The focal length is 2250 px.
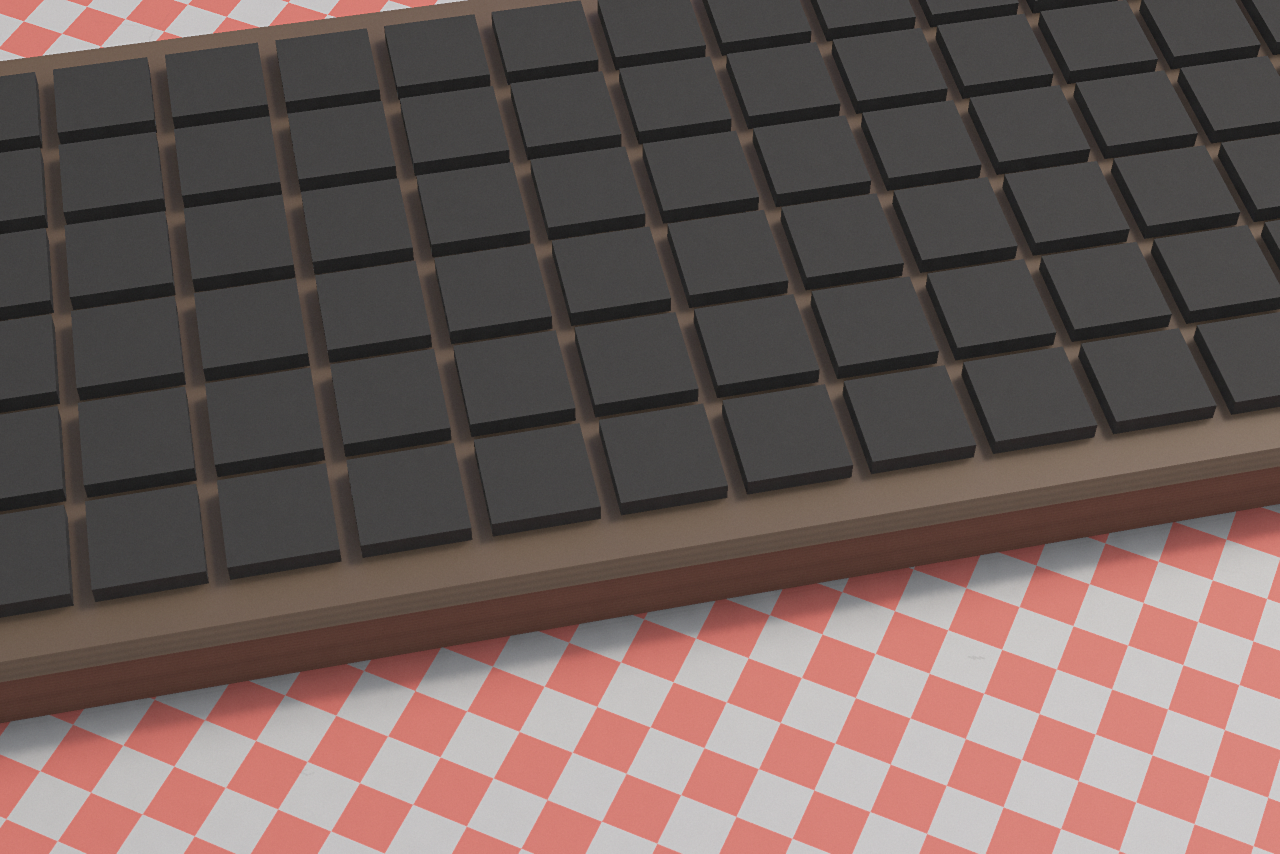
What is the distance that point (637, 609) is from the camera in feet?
1.09

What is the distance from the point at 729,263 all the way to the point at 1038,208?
0.05m

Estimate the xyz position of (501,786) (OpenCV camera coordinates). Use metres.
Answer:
(-0.019, 0.051, 0.316)

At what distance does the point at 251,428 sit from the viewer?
0.33 metres

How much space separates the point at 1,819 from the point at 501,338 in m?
0.10

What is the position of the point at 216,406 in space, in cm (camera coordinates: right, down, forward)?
(-6.4, -0.3, 33.7)

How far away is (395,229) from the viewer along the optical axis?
1.184 ft

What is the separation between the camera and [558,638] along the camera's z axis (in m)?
0.33

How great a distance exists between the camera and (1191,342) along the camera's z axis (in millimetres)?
351

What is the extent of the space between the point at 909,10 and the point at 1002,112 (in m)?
0.03

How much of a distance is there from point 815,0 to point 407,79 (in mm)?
74

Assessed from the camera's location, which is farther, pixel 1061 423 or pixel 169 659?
pixel 1061 423

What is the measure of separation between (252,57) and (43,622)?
0.383 ft

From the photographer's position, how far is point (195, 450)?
33.5 cm

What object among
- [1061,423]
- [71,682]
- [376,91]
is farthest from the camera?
[376,91]

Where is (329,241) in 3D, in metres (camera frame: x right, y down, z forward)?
(-0.050, -0.030, 0.359)

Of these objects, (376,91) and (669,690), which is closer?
(669,690)

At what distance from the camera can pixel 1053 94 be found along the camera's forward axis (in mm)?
383

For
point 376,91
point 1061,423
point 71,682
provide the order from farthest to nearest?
point 376,91 → point 1061,423 → point 71,682

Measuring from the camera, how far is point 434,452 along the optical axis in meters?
0.33

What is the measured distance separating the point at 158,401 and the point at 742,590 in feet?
0.30

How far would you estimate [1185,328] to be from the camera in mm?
353

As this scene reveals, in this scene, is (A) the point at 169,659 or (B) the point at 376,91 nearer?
(A) the point at 169,659
